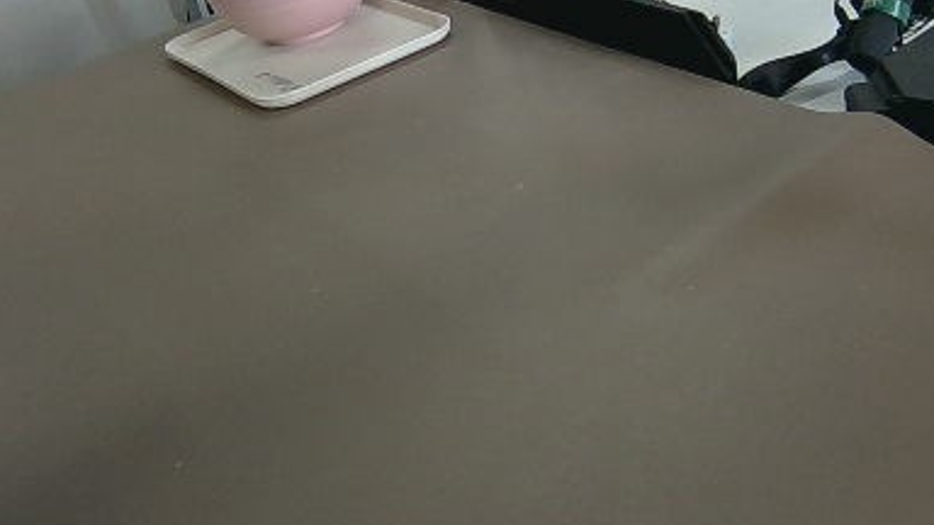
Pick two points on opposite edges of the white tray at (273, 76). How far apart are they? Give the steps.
Physical size ≈ 26.8 cm
Edge pixels: (202, 72), (448, 28)
Size in pixels = √((448 − 202)² + (72 − 28)²) = 250 px
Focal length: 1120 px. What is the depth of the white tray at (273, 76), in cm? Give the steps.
Depth = focal length × physical size / size in pixels = 1120 × 26.8 / 250 = 120.1 cm
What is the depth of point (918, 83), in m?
0.77
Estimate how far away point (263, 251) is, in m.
0.80
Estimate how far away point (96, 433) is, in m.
0.65
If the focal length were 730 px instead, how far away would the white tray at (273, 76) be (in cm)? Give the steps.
Depth = focal length × physical size / size in pixels = 730 × 26.8 / 250 = 78.3 cm
